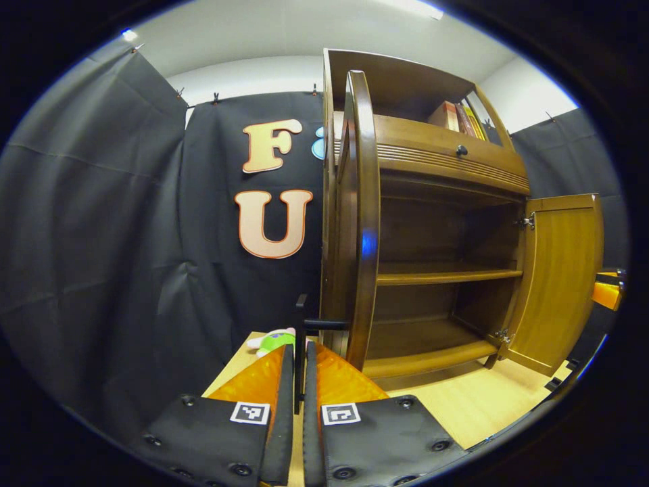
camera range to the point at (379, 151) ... 37cm
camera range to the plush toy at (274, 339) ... 59cm
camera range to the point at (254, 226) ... 85cm
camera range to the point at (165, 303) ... 62cm
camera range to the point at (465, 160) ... 38cm
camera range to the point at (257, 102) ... 91cm
